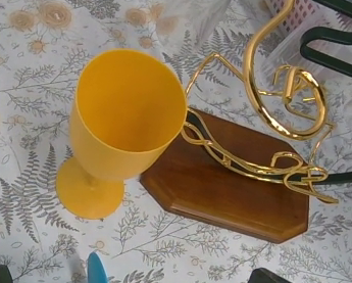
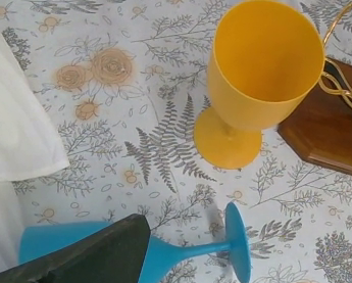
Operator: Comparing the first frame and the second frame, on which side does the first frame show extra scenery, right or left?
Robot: right
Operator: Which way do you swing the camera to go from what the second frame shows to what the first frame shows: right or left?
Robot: right
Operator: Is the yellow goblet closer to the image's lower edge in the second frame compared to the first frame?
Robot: no
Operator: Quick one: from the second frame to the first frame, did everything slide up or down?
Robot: down
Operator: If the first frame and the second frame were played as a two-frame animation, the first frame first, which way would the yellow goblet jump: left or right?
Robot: right
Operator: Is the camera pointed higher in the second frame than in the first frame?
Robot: no
